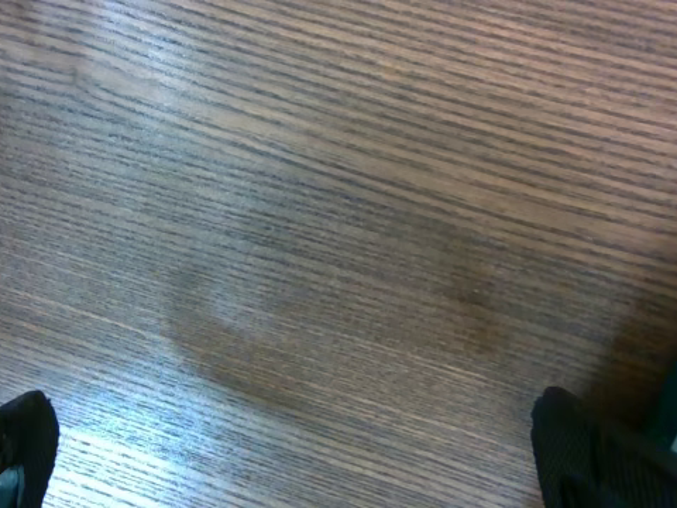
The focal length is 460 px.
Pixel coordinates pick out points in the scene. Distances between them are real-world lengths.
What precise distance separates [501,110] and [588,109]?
0.78 inches

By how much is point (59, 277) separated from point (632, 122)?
15.4 cm

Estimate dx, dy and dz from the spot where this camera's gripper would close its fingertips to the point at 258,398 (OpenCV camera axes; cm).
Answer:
(-1.2, 0.5, 2.8)

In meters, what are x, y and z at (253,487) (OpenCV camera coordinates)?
(-0.024, 0.064, 0.124)

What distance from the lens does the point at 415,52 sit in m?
0.12

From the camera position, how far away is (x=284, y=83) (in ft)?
0.39

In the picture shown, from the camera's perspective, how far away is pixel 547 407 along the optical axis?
0.307 ft

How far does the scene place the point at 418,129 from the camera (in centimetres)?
11.7

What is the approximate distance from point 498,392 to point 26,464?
0.345ft

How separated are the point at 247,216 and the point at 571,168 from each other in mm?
81

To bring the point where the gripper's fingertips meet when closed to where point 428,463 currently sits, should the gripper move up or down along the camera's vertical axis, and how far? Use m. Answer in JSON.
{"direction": "down", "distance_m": 0.020}

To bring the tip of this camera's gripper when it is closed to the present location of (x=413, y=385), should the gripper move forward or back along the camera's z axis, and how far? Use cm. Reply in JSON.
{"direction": "forward", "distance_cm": 2.5}

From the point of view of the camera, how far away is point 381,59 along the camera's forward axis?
0.382 ft

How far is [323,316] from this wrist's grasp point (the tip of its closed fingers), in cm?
3.1

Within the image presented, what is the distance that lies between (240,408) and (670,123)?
0.13 metres

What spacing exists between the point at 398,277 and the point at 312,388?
3.7 centimetres

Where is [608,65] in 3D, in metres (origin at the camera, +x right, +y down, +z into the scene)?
(0.063, -0.044, 0.114)

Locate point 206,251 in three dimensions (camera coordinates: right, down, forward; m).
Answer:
(-0.036, -0.001, 0.121)

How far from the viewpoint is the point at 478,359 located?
0.12 metres

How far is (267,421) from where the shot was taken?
4.82 inches

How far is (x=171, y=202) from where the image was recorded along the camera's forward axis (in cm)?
12.1

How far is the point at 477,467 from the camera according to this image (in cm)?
12.0
